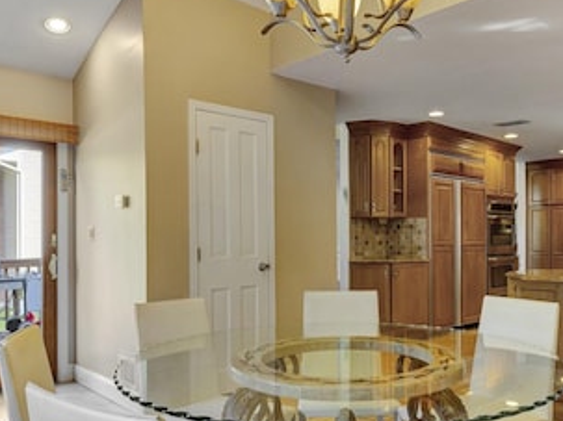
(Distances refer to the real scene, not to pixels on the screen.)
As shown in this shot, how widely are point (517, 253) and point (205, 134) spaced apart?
207 inches

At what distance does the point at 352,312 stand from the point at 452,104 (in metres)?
2.81

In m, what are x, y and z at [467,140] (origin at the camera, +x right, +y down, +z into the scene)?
(2.21, -0.83, 6.31)

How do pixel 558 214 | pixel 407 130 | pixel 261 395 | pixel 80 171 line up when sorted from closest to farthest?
pixel 261 395, pixel 80 171, pixel 407 130, pixel 558 214

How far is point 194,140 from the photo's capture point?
3511 mm

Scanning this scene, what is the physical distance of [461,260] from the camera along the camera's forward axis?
616cm

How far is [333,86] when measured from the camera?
4.28m

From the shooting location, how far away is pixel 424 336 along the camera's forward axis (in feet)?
7.78

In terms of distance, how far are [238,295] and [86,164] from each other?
162 cm

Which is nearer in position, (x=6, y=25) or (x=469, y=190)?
(x=6, y=25)

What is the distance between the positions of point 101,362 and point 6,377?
2.68 metres

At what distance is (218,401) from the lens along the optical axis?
1.67m

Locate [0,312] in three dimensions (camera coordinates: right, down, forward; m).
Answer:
(-2.14, 0.80, 4.43)

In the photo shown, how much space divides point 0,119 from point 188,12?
169cm

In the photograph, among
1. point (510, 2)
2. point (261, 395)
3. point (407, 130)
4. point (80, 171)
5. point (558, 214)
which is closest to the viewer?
point (261, 395)

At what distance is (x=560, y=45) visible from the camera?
326cm

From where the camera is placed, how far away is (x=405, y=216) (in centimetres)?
587

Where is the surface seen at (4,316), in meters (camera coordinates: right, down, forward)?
(-2.12, 0.84, 4.44)

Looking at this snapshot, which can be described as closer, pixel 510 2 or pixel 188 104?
pixel 510 2

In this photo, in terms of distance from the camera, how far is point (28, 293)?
14.7 feet

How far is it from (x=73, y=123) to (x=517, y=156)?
19.0 feet

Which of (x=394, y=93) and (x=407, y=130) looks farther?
(x=407, y=130)

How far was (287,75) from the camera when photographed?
4.00 m
